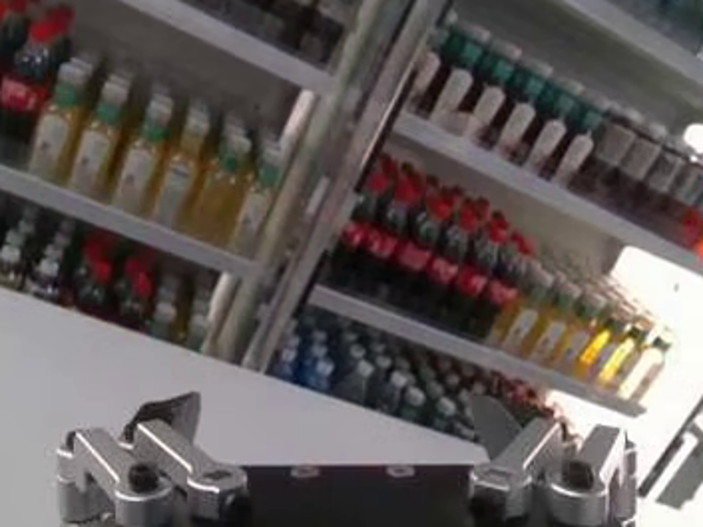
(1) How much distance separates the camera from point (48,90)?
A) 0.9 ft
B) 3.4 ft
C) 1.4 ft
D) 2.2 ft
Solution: B
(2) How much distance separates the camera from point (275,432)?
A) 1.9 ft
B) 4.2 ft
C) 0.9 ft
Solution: A
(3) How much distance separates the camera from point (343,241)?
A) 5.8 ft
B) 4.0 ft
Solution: B
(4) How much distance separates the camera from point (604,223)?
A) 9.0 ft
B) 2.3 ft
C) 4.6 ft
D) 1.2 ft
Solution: C
